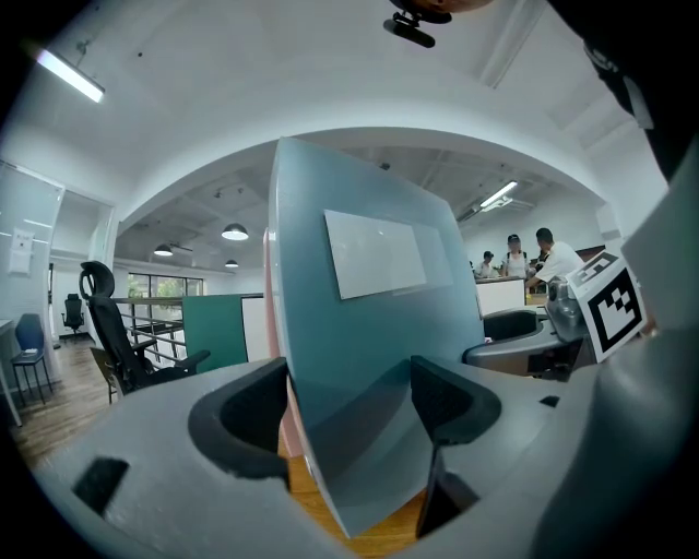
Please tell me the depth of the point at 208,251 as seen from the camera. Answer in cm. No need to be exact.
I'd estimate 456 centimetres.
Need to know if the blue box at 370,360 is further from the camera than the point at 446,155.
No.
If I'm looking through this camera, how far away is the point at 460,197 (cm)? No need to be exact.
381 centimetres or so.
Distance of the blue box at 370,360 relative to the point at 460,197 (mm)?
The distance is about 5355 millimetres.
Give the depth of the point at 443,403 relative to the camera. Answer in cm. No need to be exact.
Its depth is about 7 centimetres.
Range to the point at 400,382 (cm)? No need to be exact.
10 centimetres from the camera.
